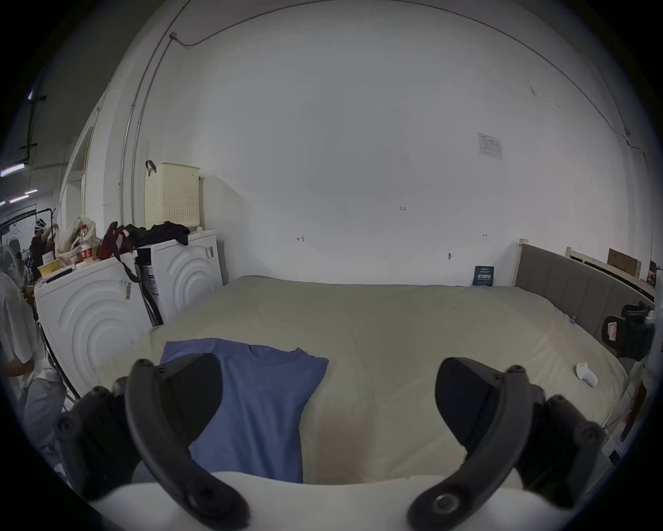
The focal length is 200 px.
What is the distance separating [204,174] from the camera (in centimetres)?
122.8

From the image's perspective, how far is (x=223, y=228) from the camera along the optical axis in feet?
4.34

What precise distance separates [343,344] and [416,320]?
1.101 feet

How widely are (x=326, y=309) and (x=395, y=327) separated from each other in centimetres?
31.5

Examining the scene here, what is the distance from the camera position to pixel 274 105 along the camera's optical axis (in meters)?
1.03

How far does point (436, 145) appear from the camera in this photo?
3.166 feet

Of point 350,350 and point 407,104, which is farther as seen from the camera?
point 407,104

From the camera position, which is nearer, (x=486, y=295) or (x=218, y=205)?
(x=486, y=295)

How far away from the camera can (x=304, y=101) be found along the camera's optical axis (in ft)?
3.30

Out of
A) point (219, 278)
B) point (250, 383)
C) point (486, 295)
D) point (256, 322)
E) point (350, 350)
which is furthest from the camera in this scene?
point (219, 278)

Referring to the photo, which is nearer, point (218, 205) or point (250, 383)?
point (250, 383)

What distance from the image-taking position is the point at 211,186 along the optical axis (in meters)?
1.25

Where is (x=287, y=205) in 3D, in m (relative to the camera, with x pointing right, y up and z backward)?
(-0.289, 0.394, -1.210)

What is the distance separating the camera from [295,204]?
3.938ft

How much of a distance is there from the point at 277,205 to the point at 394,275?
2.913 feet

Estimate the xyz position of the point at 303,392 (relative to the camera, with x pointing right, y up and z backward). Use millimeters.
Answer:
(-71, -312, -418)

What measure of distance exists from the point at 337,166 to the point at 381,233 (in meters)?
0.49

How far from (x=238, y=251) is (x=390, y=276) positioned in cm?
108.9

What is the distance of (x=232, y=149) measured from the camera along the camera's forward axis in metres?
1.15

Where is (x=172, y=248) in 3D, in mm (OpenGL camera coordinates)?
(-849, 96, -815)

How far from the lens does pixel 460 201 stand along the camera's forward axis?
1.03m

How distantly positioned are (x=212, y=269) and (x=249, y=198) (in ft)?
1.81

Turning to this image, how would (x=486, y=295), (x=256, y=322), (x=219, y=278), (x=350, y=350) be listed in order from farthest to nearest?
1. (x=219, y=278)
2. (x=486, y=295)
3. (x=256, y=322)
4. (x=350, y=350)
